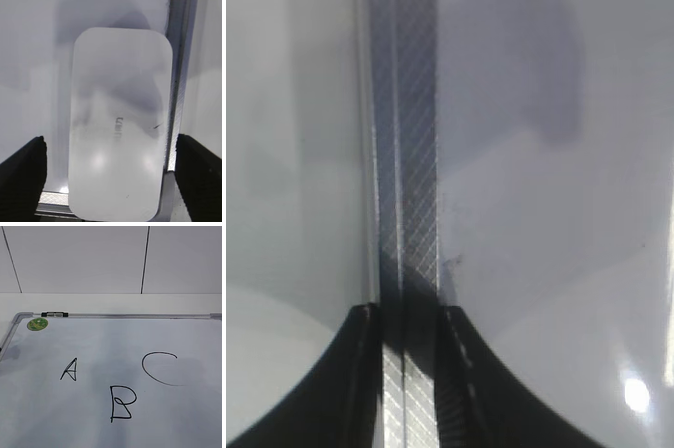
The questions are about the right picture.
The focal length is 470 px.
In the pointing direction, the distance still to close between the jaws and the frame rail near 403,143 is 2.3 cm.
